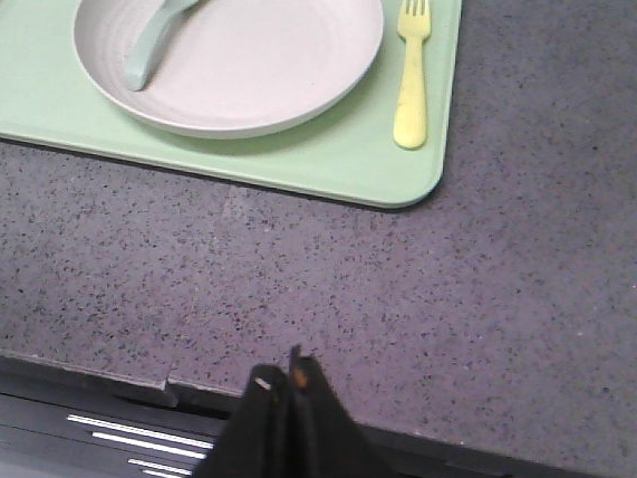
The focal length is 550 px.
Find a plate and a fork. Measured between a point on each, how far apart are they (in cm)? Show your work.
Plate: pixel (251, 67), depth ≈ 41.0 cm
Fork: pixel (415, 36), depth ≈ 42.2 cm
Offset in the image plane ≈ 12.8 cm
Depth offset = 42.2 − 41.0 = 1.2 cm
Straight-line distance = √(offset in the image plane² + depth offset²) = √(12.8² + 1.2²) = 12.9 cm
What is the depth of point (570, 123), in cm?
38.3
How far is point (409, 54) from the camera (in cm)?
41.2
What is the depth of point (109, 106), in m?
0.392
